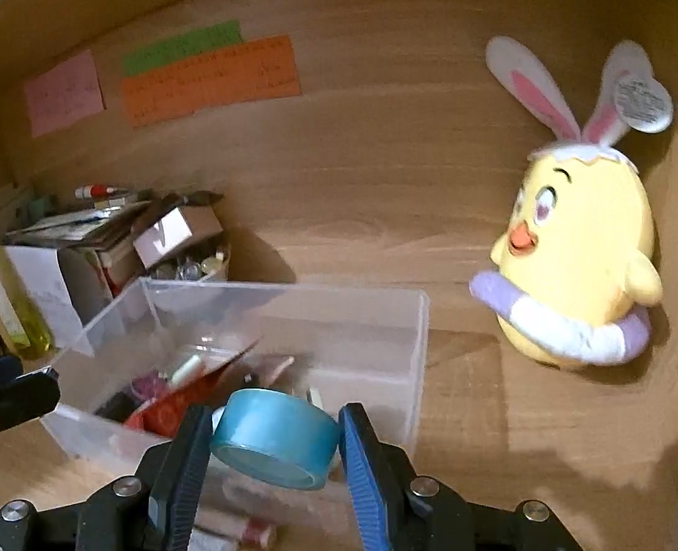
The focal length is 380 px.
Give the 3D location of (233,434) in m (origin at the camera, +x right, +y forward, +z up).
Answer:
(-0.029, 0.100, -0.046)

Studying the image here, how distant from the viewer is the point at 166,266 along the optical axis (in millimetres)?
366

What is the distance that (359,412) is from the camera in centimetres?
11.1

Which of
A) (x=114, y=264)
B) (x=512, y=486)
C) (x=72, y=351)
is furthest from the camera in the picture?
(x=114, y=264)

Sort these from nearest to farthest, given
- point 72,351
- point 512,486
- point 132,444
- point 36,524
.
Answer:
point 36,524
point 132,444
point 512,486
point 72,351

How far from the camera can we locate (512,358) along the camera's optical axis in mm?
304

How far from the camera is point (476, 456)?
224mm

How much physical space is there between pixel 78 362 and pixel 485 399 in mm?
317

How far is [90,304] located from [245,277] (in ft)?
0.61

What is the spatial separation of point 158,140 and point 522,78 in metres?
0.38

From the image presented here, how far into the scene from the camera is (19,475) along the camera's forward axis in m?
0.20

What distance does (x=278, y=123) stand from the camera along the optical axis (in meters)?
0.36

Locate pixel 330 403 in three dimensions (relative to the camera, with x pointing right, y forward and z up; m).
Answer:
(-0.005, 0.278, -0.096)

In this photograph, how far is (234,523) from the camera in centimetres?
17.8

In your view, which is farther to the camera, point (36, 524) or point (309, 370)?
point (309, 370)

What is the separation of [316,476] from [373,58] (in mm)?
342

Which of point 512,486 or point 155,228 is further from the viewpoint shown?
point 155,228

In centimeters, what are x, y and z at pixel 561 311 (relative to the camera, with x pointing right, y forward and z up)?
(15.3, 22.8, -1.9)

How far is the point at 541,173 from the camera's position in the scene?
25.6cm

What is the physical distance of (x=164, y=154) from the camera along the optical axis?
0.39m

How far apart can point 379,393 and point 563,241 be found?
0.18 metres

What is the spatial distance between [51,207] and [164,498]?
0.55m

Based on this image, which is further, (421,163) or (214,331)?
(421,163)
